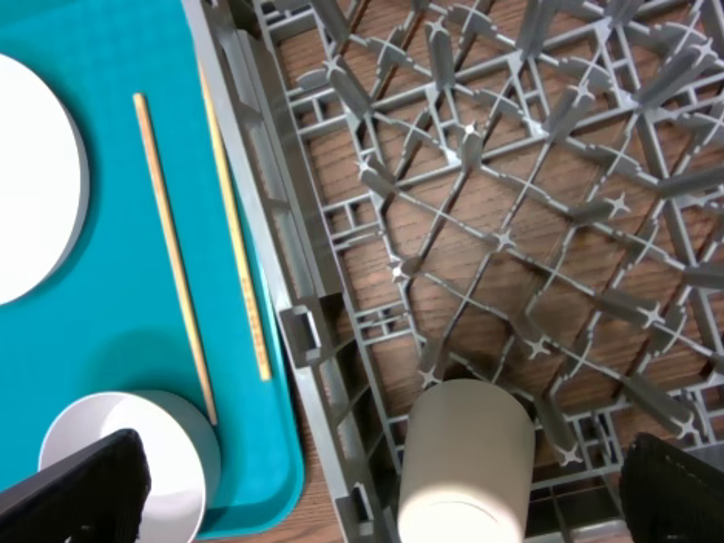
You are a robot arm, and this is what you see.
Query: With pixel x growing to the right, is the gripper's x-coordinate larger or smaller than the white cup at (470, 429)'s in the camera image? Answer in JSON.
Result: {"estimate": "smaller"}
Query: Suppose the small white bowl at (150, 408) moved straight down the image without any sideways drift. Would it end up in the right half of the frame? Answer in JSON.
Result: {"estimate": "no"}
